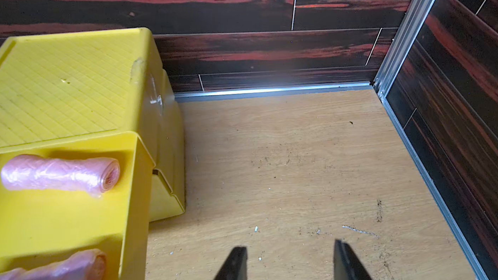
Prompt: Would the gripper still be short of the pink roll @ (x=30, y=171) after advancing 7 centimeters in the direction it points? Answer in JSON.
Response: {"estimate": true}

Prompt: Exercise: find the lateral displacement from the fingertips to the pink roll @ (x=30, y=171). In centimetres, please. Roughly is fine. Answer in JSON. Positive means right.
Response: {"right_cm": -27}

